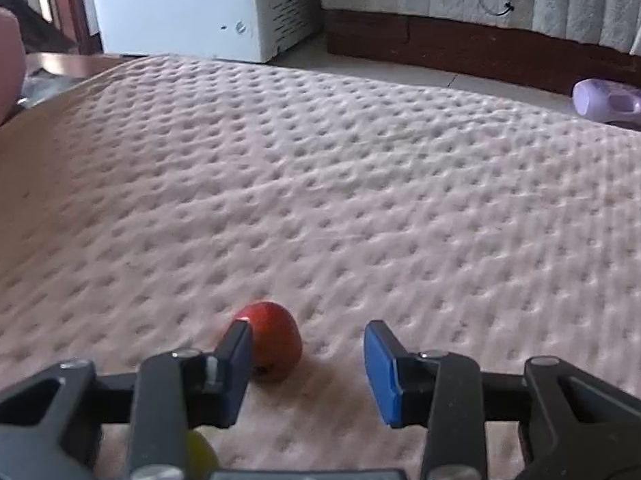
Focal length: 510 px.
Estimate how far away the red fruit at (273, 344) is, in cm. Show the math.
Physical span ≈ 3.2 cm
Opposite edges: (259, 301), (284, 378)
Span in the image = √((284 - 259)² + (378 - 301)²) = 81 px
Distance from the camera = focal length · physical span / span in the image = 510 · 3.2 / 81 = 20.1 cm
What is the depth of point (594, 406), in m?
0.073
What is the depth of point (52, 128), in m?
0.408
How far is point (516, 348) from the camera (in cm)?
20.0
